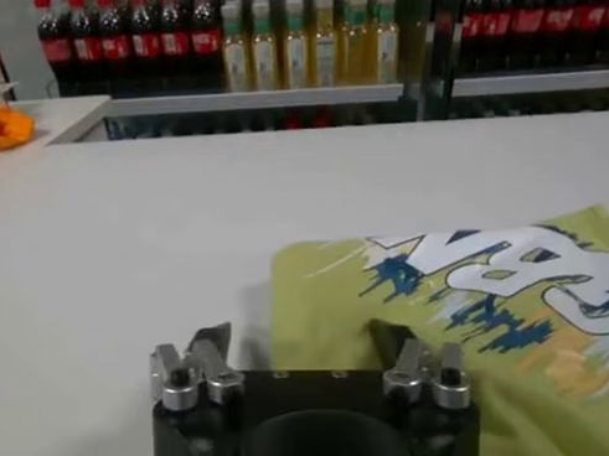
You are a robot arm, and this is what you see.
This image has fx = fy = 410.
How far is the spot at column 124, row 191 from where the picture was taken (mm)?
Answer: 407 millimetres from the camera.
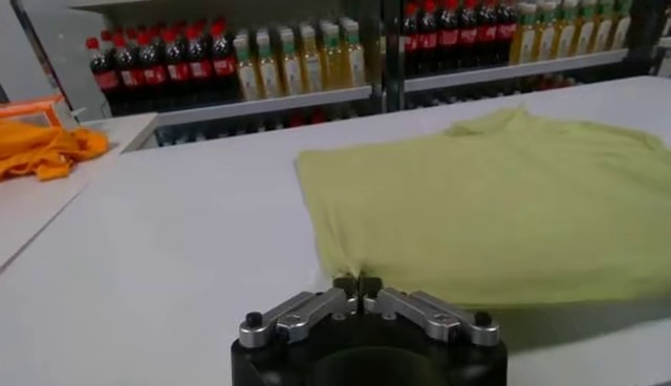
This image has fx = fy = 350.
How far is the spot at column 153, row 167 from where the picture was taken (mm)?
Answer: 594 millimetres from the camera.
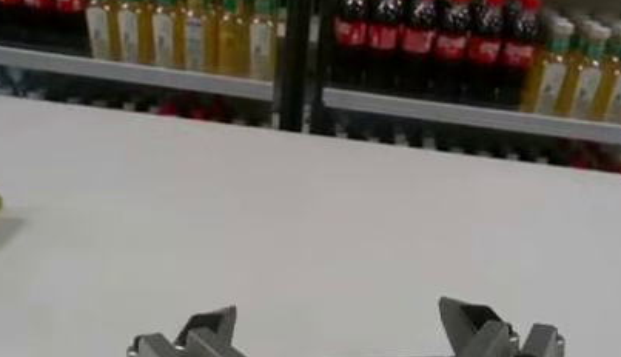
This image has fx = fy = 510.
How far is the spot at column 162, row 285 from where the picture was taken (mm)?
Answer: 356 millimetres from the camera.
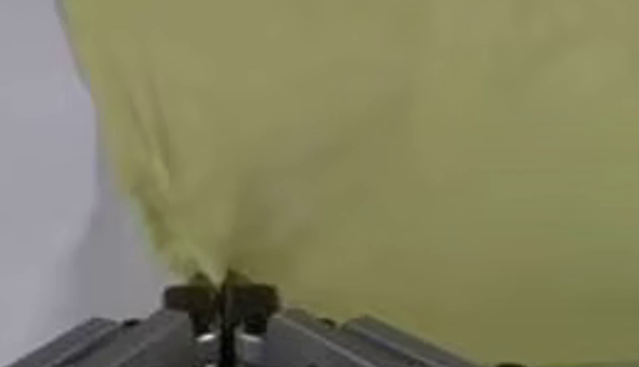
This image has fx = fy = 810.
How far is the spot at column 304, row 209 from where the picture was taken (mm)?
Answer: 343 millimetres from the camera.
